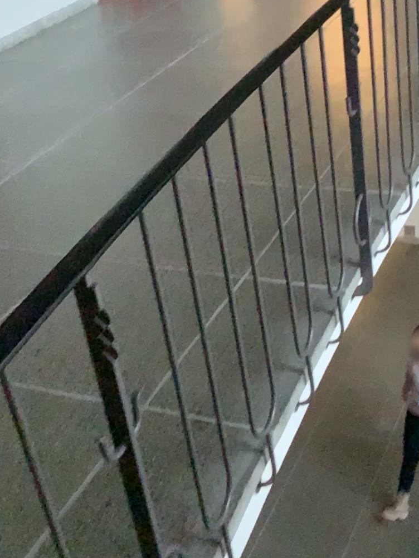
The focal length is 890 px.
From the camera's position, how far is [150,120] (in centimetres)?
423

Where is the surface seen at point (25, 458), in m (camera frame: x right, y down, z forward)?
(-0.46, 0.44, 2.29)

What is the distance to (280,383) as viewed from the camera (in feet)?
8.19

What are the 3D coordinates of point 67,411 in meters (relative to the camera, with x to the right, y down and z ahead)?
(-0.39, 0.36, 2.49)

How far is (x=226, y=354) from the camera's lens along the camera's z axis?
102 inches

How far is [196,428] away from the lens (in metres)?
2.31

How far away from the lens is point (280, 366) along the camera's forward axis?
2553mm

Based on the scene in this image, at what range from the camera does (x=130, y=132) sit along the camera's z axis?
4144mm

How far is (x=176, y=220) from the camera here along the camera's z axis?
184cm

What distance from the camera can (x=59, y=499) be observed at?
7.17 feet

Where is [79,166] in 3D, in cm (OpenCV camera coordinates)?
(-57, -50, 392)

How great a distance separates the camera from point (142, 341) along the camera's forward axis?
2.56 meters
